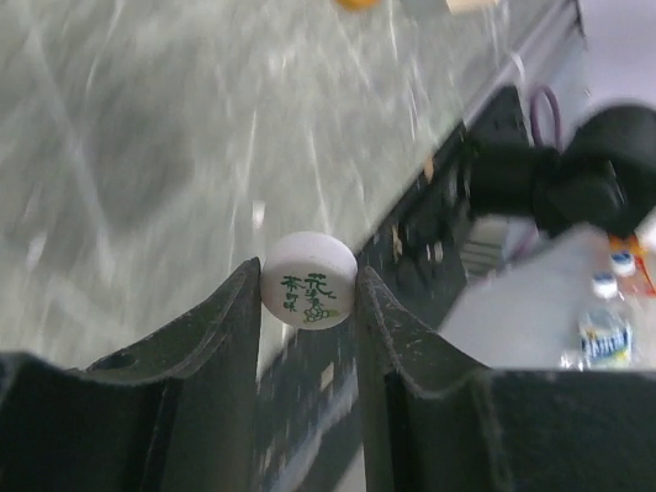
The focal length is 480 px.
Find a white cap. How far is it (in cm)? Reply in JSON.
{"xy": [310, 270], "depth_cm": 13.6}
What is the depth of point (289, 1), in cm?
25.8
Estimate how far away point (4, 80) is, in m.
0.172
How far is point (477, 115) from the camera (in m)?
0.411
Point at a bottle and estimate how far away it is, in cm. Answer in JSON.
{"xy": [606, 319], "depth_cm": 64.3}
